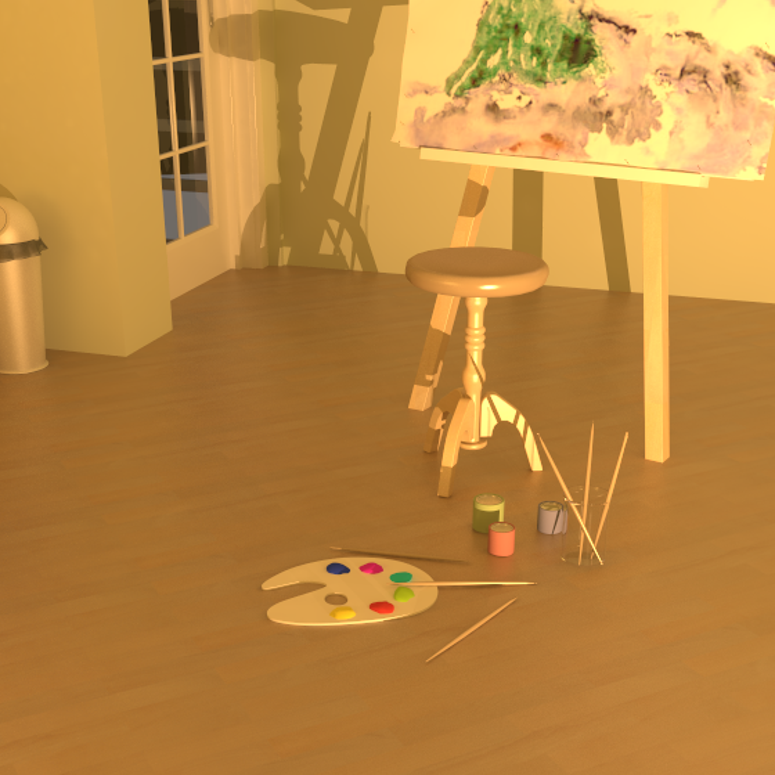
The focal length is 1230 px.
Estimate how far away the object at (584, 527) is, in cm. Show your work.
Edges: (585, 490), (604, 565)
Real span ≈ 16.9 cm
Span in pixels = sqrt((604 - 585)^2 + (565 - 490)^2) = 77 px
Depth = focal length * real span / span in pixels = 1230 * 16.9 / 77 = 270.0 cm
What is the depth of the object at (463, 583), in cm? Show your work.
Edges: (410, 583), (533, 583)
Real span ≈ 26.3 cm
Span in pixels = 533 - 410 = 123 px
Depth = focal length * real span / span in pixels = 1230 * 26.3 / 123 = 263.0 cm
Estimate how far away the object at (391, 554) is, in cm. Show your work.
Edges: (331, 549), (467, 562)
Real span ≈ 30.6 cm
Span in pixels = sqrt((467 - 331)^2 + (562 - 549)^2) = 137 px
Depth = focal length * real span / span in pixels = 1230 * 30.6 / 137 = 274.7 cm
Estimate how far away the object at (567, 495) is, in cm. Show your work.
Edges: (536, 432), (598, 564)
Real span ≈ 32.0 cm
Span in pixels = sqrt((598 - 536)^2 + (564 - 432)^2) = 146 px
Depth = focal length * real span / span in pixels = 1230 * 32.0 / 146 = 269.6 cm
